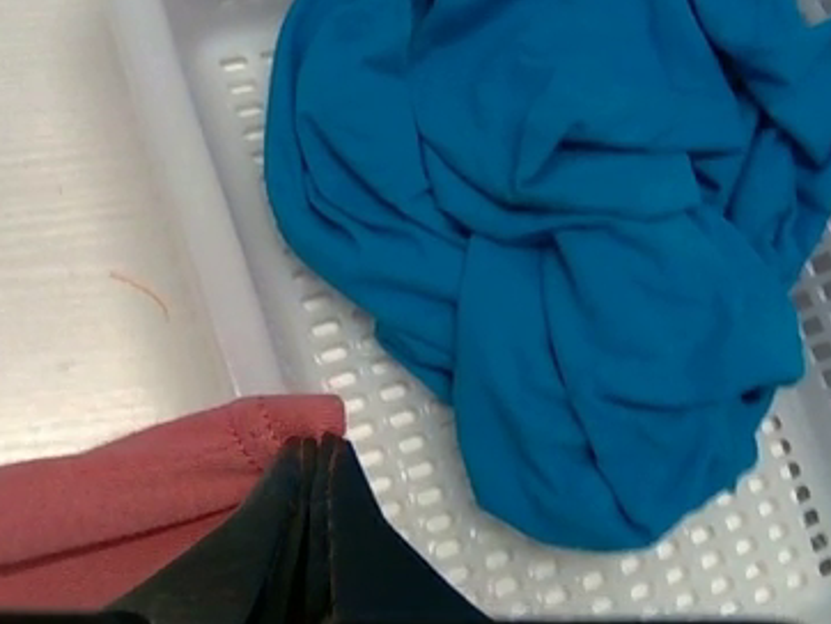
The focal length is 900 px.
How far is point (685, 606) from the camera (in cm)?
32.3
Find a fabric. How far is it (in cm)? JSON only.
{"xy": [556, 143], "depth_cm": 28.0}
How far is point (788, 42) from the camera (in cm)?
30.1
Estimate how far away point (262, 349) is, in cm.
20.4
